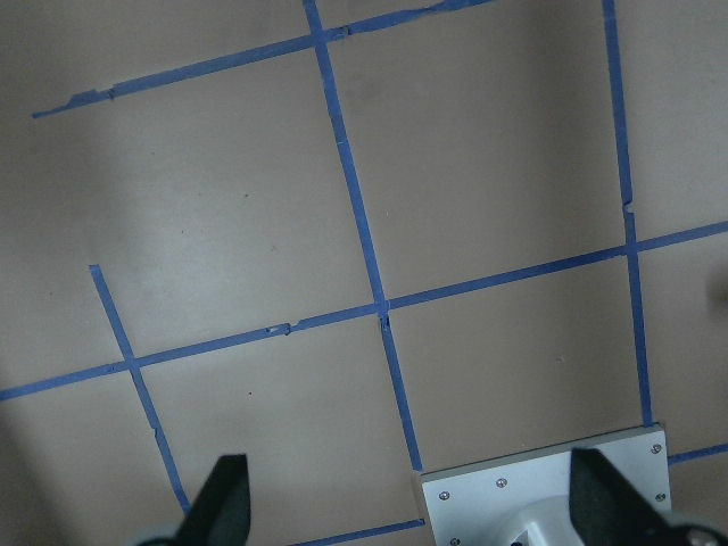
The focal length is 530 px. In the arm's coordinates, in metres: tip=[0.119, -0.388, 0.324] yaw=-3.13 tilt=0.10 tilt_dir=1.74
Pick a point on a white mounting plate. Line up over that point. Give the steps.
White mounting plate: pixel (476, 506)
Where the gripper would land: (373, 259)
Offset right in the picture ≈ 0.101 m
Offset up in the picture ≈ -0.267 m
Picture right, in the arm's axes = (cos(yaw), sin(yaw)) = (cos(-3.13), sin(-3.13)) = (-1.000, -0.012)
Picture up, in the arm's axes = (-sin(yaw), cos(yaw)) = (0.012, -1.000)
Move = offset right × picture right + offset up × picture up = 0.101 × (-1.000, -0.012) + (-0.267) × (0.012, -1.000) = (-0.104, 0.266) m
New position = tip + move = (0.119, -0.388) + (-0.104, 0.266) = (0.015, -0.122) m
Distance to move = √((-0.104)² + 0.266²) = 0.286 m
Lined up before the move (within 0.02 m)? 0.286 ≥ 0.02, so no
